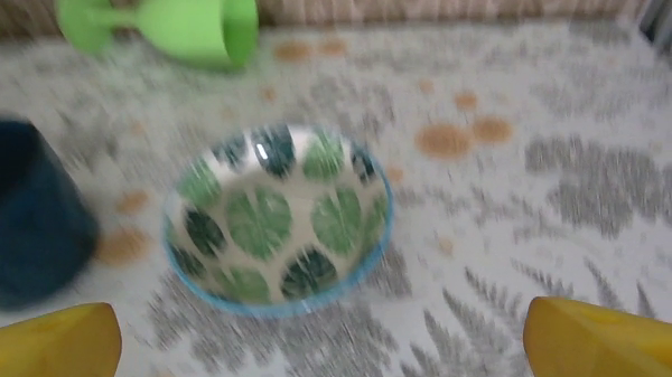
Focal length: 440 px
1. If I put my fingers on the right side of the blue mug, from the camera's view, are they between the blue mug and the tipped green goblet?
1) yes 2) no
1
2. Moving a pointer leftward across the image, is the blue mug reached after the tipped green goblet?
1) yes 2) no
1
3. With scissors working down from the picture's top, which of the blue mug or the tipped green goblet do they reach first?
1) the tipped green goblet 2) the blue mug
1
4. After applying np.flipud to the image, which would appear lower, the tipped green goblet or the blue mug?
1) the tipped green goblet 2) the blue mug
1
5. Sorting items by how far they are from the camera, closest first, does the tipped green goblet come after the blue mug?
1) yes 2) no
1
